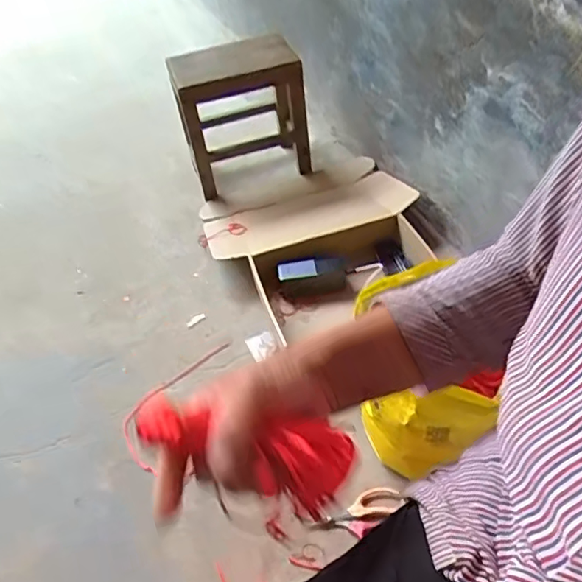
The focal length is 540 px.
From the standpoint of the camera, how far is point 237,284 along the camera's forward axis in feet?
3.725

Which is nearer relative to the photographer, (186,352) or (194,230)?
(186,352)

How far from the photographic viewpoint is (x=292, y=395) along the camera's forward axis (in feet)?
1.242

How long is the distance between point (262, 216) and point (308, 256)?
0.649 feet

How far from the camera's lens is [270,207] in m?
1.222

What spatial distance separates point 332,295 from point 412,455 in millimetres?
382

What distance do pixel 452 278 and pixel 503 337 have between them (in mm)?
60

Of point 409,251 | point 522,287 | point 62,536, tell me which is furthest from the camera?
point 409,251

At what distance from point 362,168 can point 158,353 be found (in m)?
0.629

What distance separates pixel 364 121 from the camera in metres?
1.290

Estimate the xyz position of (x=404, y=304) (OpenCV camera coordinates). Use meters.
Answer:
(0.088, 0.011, 0.420)

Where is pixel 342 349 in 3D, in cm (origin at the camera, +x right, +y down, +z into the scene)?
(3.8, 4.3, 40.0)

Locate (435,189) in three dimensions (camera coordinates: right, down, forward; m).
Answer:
(0.288, -0.201, 1.072)

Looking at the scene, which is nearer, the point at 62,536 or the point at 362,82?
the point at 62,536

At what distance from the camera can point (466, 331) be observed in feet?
1.376

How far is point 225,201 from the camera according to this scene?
4.019 feet

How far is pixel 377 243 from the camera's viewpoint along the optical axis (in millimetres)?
1061

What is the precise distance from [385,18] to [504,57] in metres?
0.321

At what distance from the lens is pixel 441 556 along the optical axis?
329 millimetres

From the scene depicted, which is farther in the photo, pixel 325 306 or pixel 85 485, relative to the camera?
pixel 325 306

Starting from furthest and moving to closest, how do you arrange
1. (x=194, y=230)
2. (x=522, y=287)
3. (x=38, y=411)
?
1. (x=194, y=230)
2. (x=38, y=411)
3. (x=522, y=287)

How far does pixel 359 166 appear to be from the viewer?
1.258 m

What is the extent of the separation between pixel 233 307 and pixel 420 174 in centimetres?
45.2
